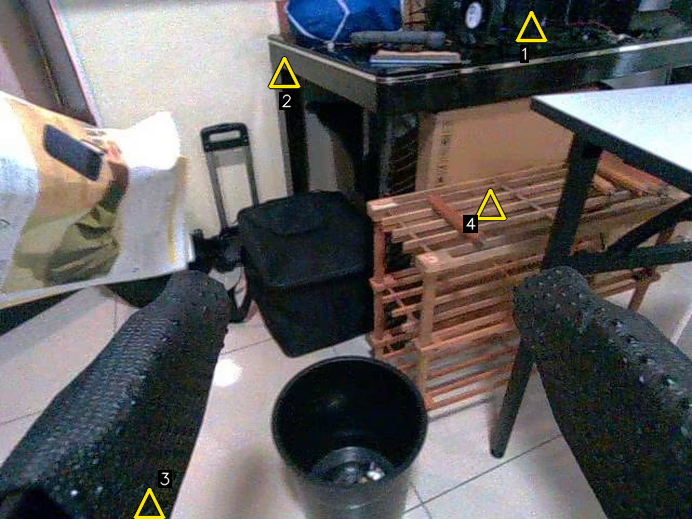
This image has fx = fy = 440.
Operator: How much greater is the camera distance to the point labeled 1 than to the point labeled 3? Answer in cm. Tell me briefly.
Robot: Estimated 91.1 cm.
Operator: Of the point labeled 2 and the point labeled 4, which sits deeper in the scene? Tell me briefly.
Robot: The point labeled 2 is the more distant one.
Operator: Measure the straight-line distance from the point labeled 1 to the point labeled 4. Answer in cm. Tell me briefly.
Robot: Estimated: 47.4 cm.
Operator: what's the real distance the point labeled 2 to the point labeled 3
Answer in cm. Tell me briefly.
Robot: ~131.5 cm
